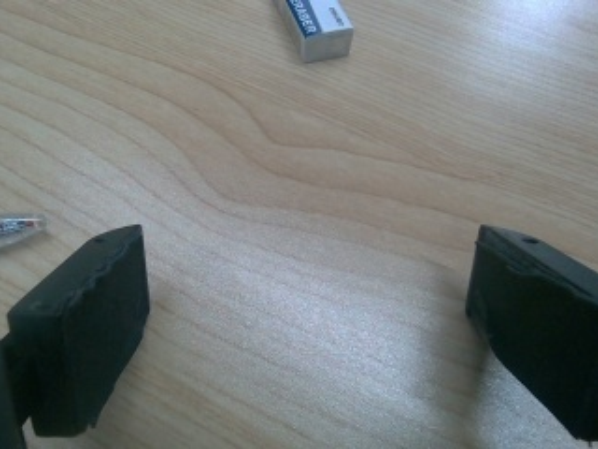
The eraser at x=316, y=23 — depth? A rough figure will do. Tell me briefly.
Seen from the camera, the eraser at x=316, y=23 lies at a depth of 14 centimetres.
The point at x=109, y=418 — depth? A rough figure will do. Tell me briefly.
Seen from the camera, the point at x=109, y=418 lies at a depth of 9 centimetres.
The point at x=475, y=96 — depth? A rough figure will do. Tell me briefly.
Seen from the camera, the point at x=475, y=96 lies at a depth of 14 centimetres.
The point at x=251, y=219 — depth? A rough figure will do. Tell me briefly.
Seen from the camera, the point at x=251, y=219 lies at a depth of 11 centimetres.
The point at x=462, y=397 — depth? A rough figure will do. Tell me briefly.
Seen from the camera, the point at x=462, y=397 lies at a depth of 10 centimetres.
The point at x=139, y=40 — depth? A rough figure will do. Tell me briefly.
Seen from the camera, the point at x=139, y=40 lies at a depth of 15 centimetres.
